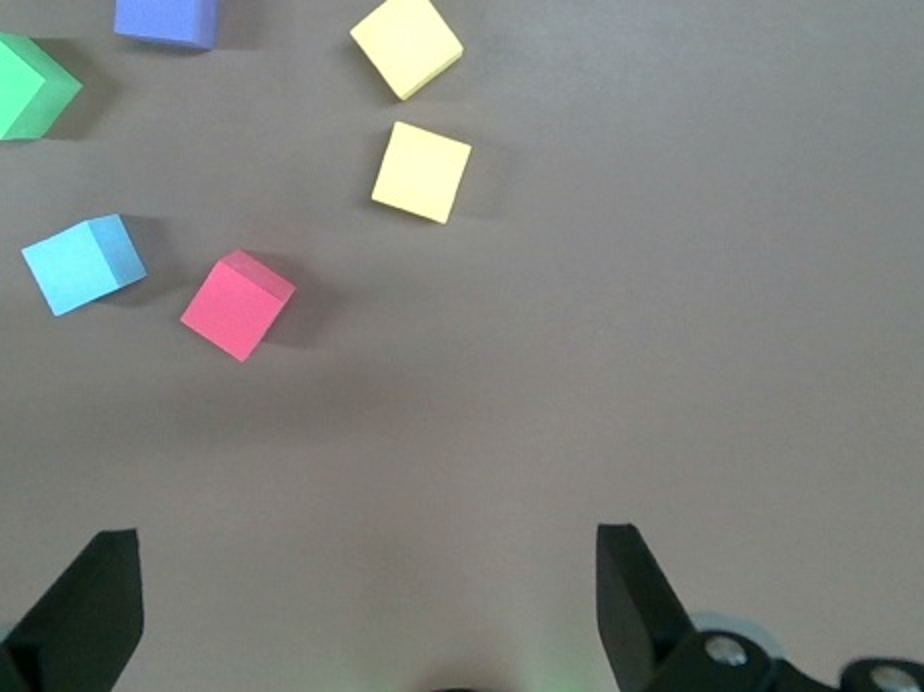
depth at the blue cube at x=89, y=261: 603 millimeters
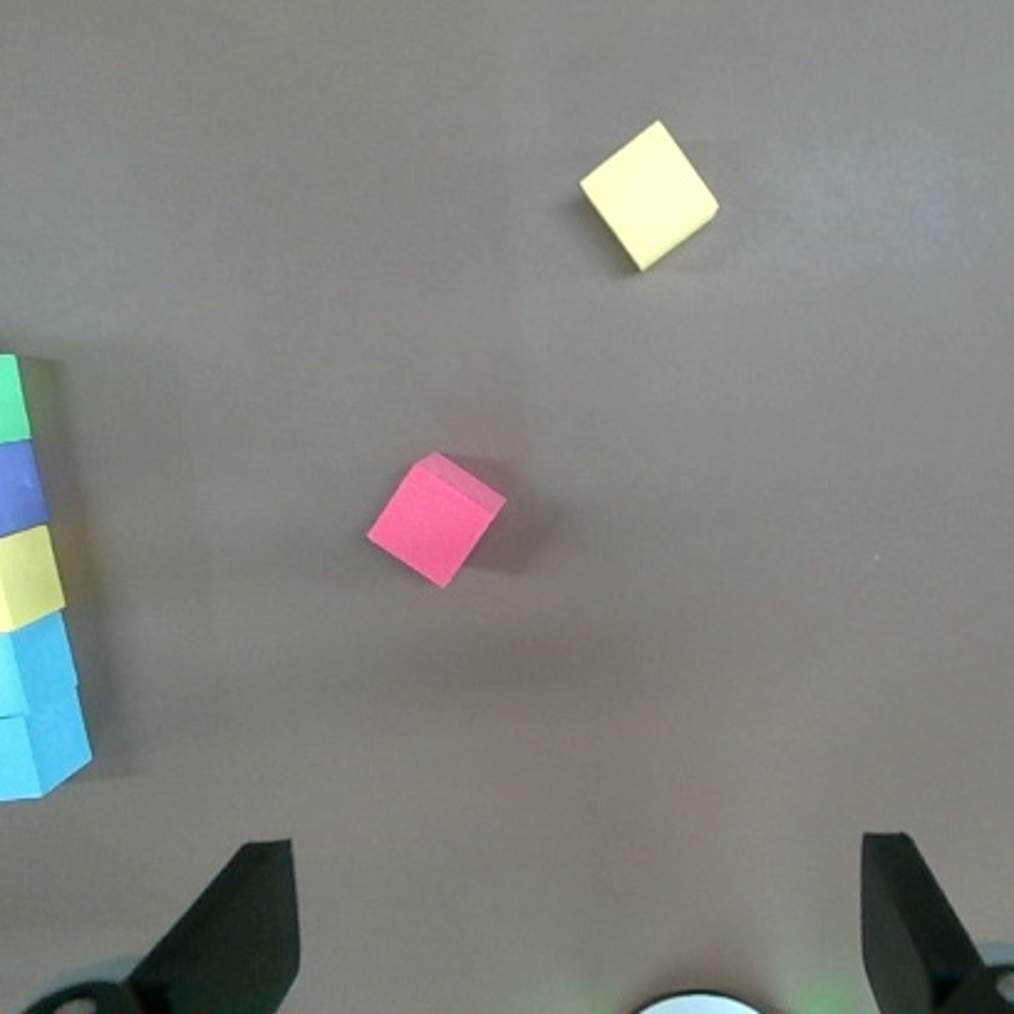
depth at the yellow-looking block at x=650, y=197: 581 millimeters
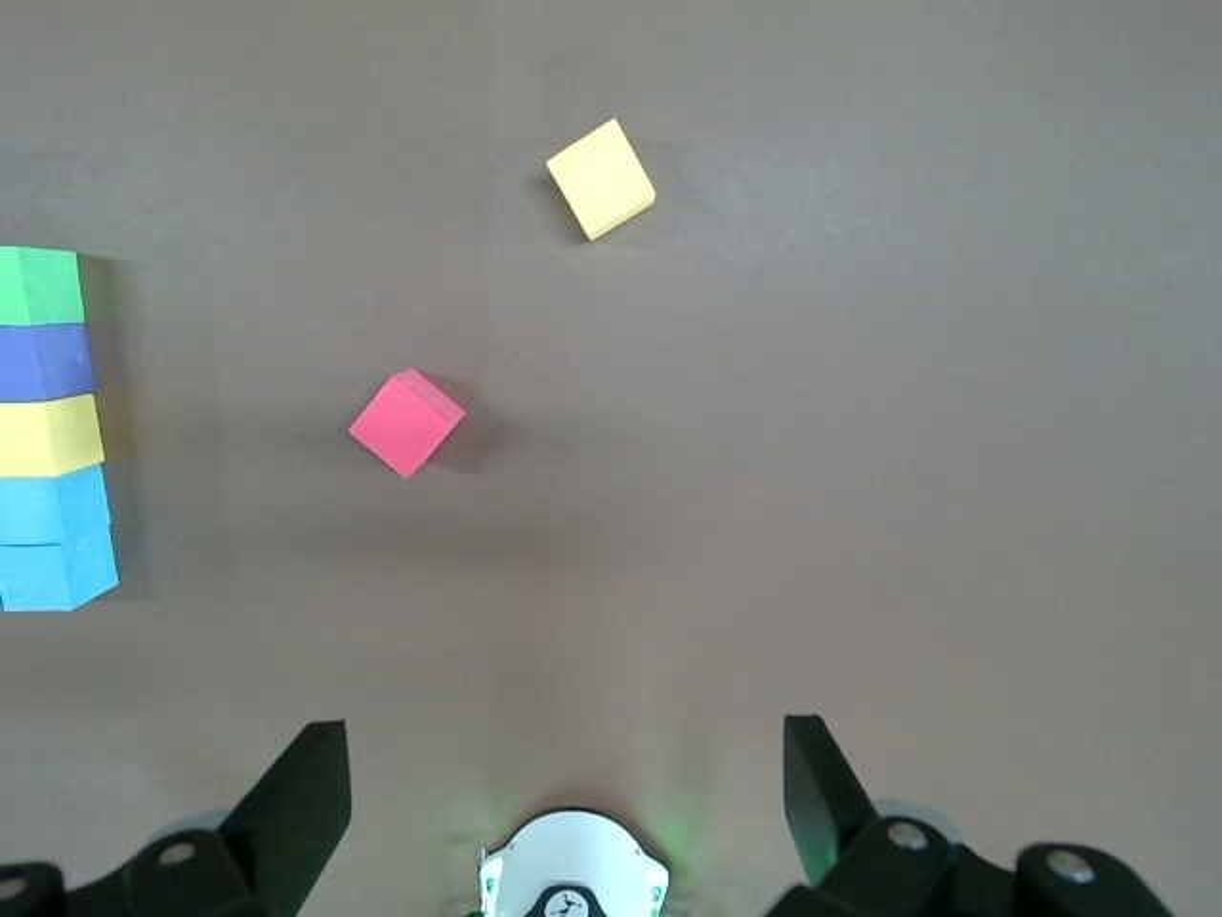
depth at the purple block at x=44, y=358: 593 millimeters
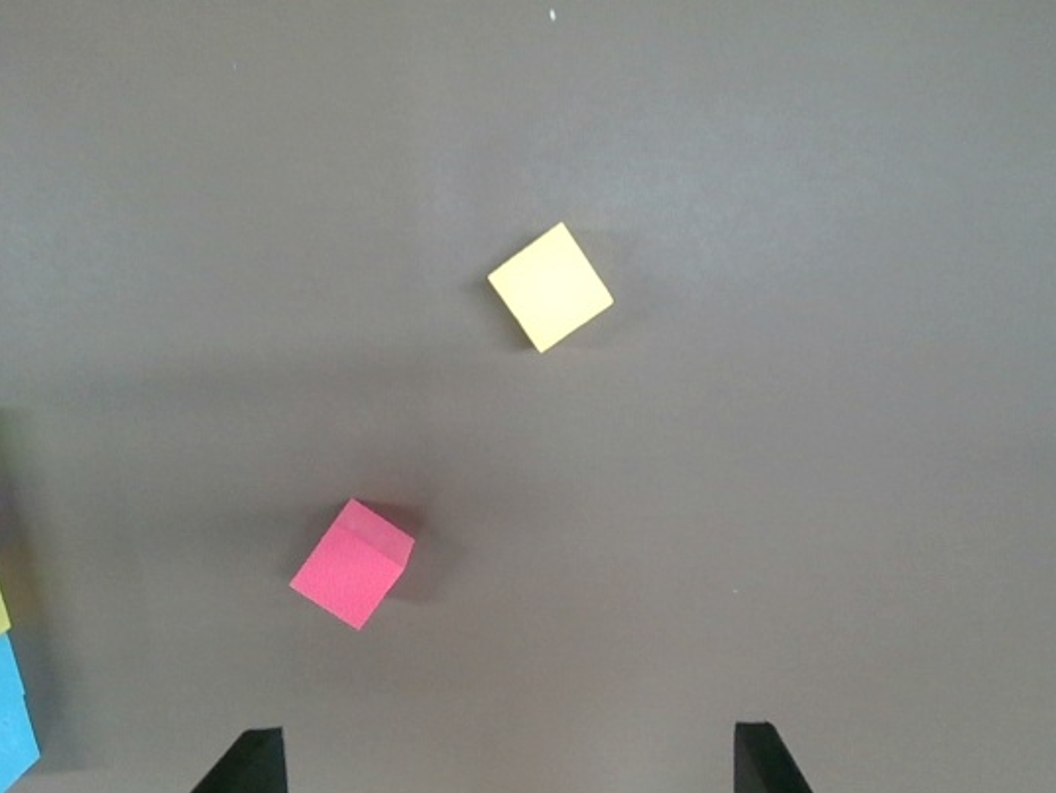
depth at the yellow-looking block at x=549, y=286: 505 millimeters
